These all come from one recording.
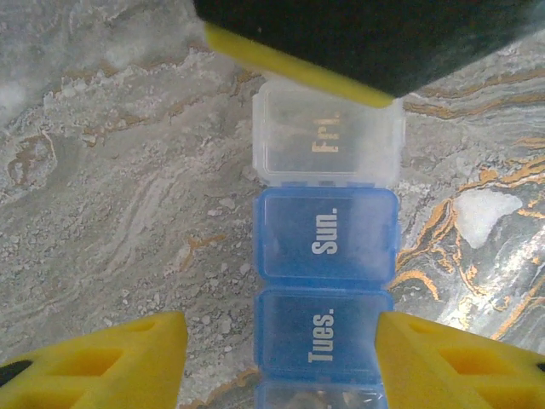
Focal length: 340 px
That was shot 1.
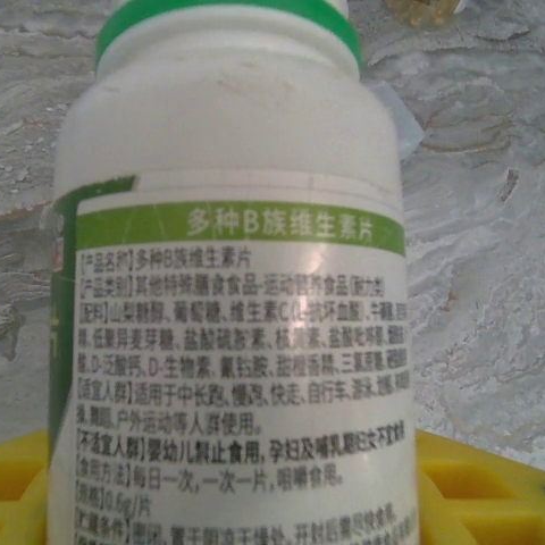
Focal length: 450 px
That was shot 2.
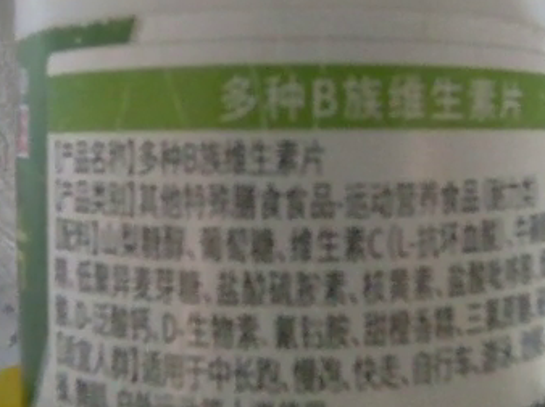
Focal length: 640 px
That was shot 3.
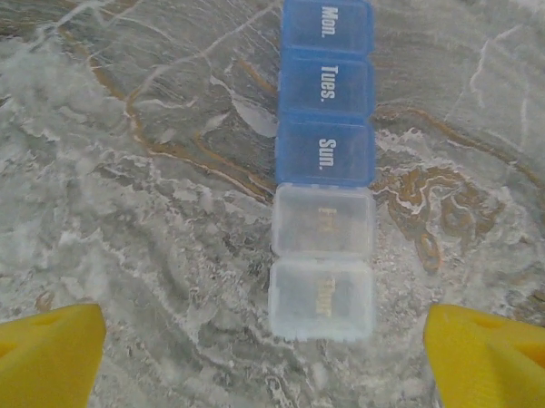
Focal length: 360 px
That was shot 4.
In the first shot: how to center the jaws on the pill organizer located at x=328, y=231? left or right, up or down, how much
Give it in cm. 1.3 right / 2.5 up
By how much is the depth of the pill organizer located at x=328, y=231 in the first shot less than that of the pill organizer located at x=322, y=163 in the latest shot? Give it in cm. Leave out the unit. 4.8
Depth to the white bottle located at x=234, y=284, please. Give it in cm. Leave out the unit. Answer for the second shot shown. 4.3
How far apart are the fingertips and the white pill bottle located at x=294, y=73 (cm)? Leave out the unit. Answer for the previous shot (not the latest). 6.2
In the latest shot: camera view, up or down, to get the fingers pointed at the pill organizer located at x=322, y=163 up
